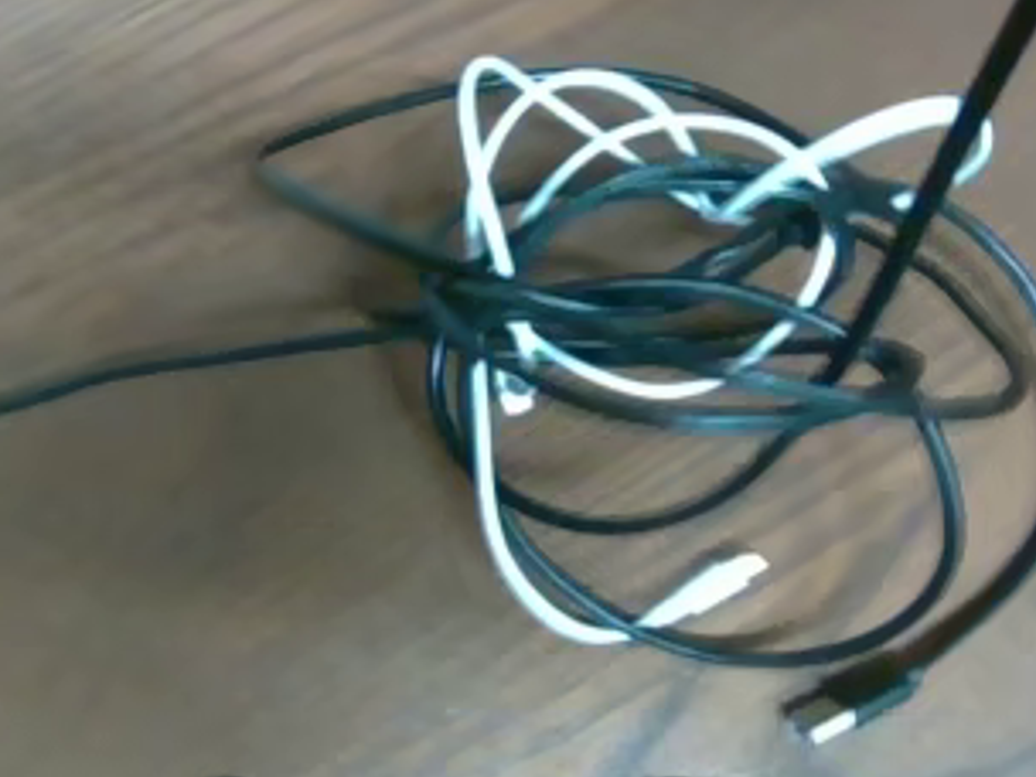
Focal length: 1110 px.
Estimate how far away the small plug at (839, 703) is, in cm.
30.2
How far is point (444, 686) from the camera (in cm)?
30.0
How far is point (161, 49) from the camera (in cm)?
35.9
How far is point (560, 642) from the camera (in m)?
0.303
